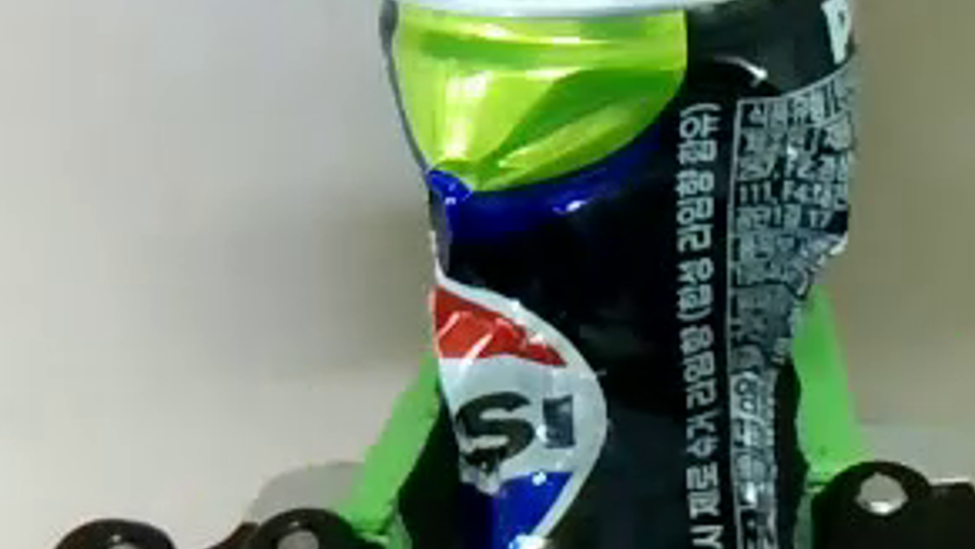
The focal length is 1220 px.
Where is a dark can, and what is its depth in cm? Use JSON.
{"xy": [621, 68], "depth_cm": 10.7}
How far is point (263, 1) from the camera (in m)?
0.147
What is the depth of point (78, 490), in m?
0.175
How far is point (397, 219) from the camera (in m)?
0.152
